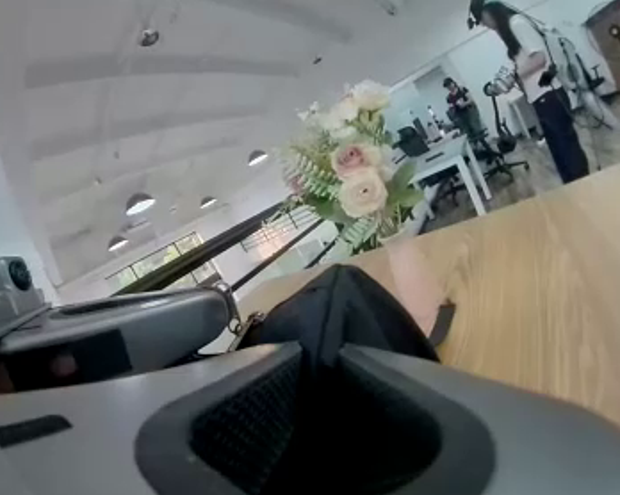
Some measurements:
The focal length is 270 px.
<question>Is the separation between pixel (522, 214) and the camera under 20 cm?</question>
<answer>no</answer>
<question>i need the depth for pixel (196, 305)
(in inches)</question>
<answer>Depth: 4.8 in.</answer>
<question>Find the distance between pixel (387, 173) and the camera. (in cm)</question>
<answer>About 23.6 cm.</answer>
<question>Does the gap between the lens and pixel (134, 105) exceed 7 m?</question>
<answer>no</answer>
